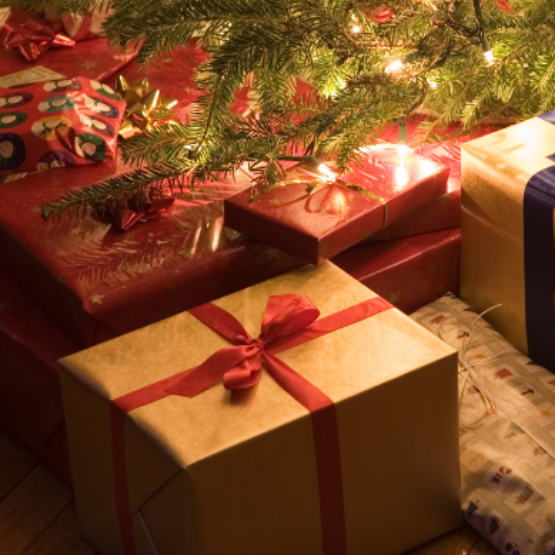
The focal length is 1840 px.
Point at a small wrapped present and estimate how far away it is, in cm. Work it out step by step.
Pixel: (263, 445)
Edges: (77, 505), (454, 385)
Span in pixels = sqrt((454 - 77)^2 + (505 - 385)^2) = 396 px
Real span ≈ 28.6 cm
Distance from the camera = focal length * real span / span in pixels = 1840 * 28.6 / 396 = 132.9 cm
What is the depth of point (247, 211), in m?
1.46
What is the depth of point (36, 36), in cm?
180.2
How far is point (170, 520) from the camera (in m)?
1.29
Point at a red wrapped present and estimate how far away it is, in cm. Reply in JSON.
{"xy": [119, 258], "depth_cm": 145.8}
